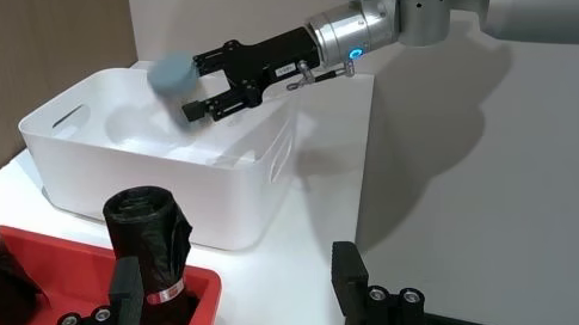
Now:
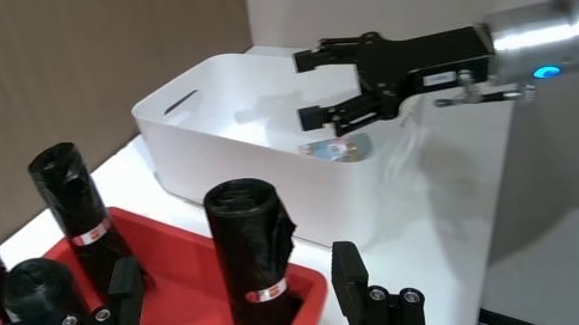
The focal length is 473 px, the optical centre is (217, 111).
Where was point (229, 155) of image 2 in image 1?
[119, 166]
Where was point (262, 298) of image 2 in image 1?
[162, 299]
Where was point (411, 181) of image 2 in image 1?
[290, 180]
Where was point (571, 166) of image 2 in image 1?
[416, 164]
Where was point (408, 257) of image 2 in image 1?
[289, 251]
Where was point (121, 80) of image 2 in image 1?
[2, 94]
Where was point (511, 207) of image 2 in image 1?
[372, 202]
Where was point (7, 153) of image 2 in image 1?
out of view
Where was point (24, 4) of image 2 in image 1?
out of view
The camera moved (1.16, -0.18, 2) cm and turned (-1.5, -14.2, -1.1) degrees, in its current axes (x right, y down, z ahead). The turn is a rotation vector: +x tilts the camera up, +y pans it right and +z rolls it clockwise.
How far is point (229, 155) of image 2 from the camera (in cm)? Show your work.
Same point in image 1: (119, 166)
Lens distortion: small
Corrected for the turn = (119, 166) rotated by (1.5, 14.2, 1.1) degrees = (237, 152)
Parallax in x = 237 - 229 = 8 px, too small to triangulate
Estimated depth ≈ 48.0 cm
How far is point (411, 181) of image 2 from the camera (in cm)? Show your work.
Same point in image 1: (290, 180)
Lens distortion: small
Corrected for the turn = (290, 180) rotated by (1.5, 14.2, 1.1) degrees = (416, 175)
Parallax in y = 175 - 181 = -6 px, too small to triangulate
Estimated depth ≈ 54.7 cm
